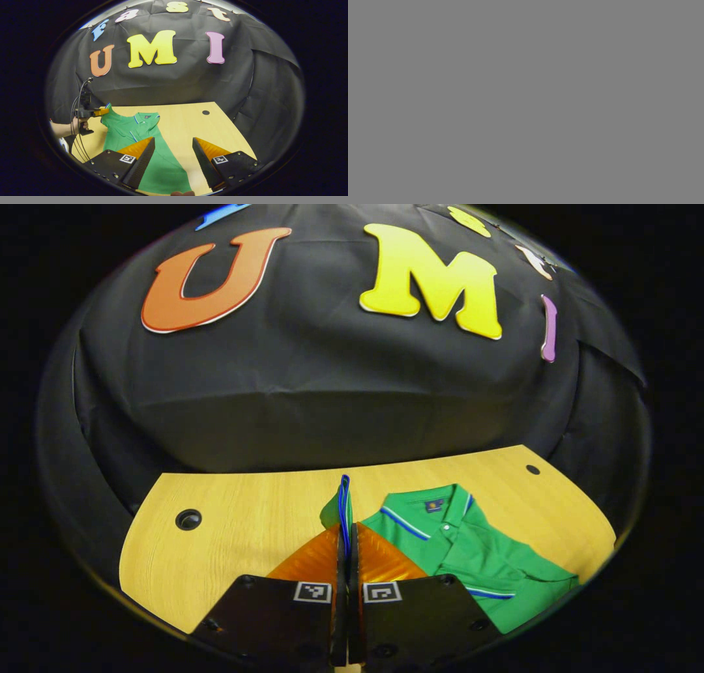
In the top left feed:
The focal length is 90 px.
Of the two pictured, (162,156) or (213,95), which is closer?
(162,156)

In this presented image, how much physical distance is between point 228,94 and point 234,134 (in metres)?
0.438

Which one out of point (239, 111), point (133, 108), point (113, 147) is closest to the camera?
point (113, 147)

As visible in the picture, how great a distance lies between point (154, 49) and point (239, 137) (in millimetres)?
808

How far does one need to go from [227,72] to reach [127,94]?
82.7cm

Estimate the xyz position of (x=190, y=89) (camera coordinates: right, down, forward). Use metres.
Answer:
(0.125, -0.093, 0.652)

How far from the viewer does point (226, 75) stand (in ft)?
1.892

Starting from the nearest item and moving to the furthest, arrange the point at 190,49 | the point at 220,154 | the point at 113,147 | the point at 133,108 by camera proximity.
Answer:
the point at 220,154 → the point at 113,147 → the point at 190,49 → the point at 133,108

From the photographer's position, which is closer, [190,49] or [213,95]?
[190,49]

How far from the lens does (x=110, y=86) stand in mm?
575

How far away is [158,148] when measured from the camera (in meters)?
0.323

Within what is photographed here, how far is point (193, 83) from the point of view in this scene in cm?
62.4

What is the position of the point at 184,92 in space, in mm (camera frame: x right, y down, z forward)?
(80, -68, 665)

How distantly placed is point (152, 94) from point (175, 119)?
0.286 m

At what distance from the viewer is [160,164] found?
0.821ft

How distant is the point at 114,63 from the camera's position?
488 millimetres

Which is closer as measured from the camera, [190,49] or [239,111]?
[190,49]

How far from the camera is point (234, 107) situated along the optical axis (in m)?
0.735

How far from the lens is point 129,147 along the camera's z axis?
9.7 cm

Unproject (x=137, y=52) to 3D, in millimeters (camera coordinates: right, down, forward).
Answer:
(-266, -384, 487)

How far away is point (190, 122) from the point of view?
500 mm

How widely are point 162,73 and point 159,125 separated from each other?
389mm

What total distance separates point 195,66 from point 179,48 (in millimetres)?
183
